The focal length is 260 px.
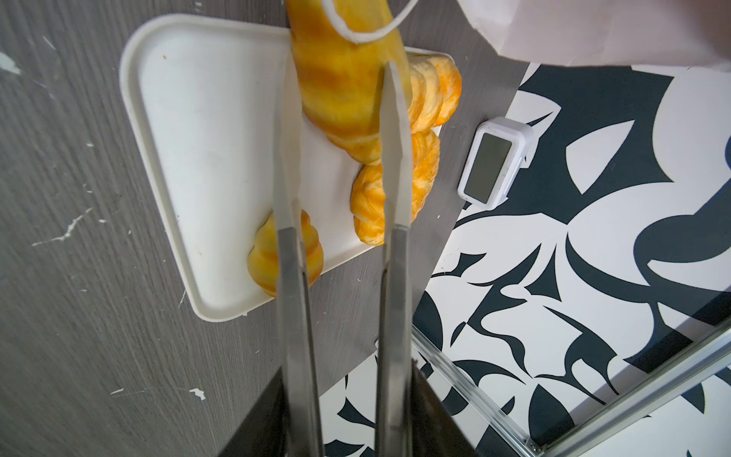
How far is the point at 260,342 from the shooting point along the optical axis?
325mm

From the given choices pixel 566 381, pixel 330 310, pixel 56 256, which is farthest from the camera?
pixel 566 381

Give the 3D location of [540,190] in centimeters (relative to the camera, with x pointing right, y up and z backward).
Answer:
(37.4, 7.5, -49.6)

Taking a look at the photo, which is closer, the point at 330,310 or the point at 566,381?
the point at 330,310

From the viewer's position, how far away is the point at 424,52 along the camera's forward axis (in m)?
0.246

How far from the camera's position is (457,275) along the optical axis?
674mm

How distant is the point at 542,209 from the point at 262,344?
55.2 cm

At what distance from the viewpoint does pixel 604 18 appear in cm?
14.4

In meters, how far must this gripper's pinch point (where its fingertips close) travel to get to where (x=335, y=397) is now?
0.653

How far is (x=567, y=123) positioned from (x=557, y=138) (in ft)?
0.079

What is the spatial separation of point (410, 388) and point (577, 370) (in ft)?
2.221

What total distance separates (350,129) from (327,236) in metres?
0.160

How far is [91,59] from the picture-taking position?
12.1 centimetres

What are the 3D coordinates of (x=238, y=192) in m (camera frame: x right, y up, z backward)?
(-0.086, 0.029, -0.202)

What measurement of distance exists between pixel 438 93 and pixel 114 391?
37.0 cm

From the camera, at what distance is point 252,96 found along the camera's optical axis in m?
0.173

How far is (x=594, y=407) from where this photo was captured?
51.7cm

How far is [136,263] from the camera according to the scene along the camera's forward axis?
18.0 cm

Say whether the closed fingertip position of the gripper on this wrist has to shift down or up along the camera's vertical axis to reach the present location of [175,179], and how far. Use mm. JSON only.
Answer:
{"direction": "up", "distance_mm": 83}

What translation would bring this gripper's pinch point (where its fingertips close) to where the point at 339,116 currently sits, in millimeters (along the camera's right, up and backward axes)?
(-5, 114, -56)

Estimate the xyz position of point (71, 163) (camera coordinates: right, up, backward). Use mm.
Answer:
(-146, 34, -134)

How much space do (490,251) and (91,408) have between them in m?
0.675

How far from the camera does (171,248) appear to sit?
177 millimetres

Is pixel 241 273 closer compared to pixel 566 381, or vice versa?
pixel 241 273

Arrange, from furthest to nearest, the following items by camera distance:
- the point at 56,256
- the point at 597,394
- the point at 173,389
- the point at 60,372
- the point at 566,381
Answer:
the point at 566,381
the point at 597,394
the point at 173,389
the point at 60,372
the point at 56,256

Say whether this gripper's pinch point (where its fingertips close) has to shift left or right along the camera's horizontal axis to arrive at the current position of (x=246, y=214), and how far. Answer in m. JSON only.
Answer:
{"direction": "left", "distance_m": 0.085}

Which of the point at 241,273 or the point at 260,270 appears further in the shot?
the point at 241,273
